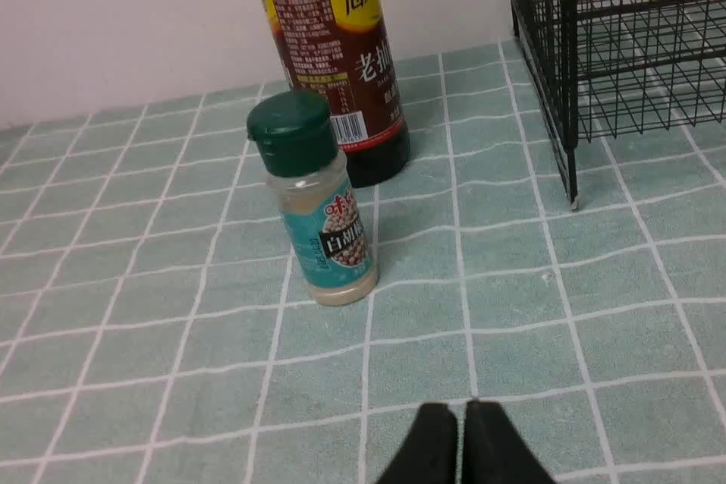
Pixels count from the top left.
<question>I'm curious how wide the shaker at pixel x=319, y=201 is.
A. 2.2 centimeters
B. 3.4 centimeters</question>
<answer>B.</answer>
<question>What's the end-to-end length of the shaker at pixel x=319, y=201?
A. 6.2 centimeters
B. 10.6 centimeters
C. 31.4 centimeters
D. 18.3 centimeters</question>
<answer>B.</answer>
<question>what is distance of the shaker at pixel x=319, y=201 to the camera
A. 50.1 centimeters
B. 11.6 centimeters
C. 18.9 centimeters
D. 30.8 centimeters</question>
<answer>D.</answer>
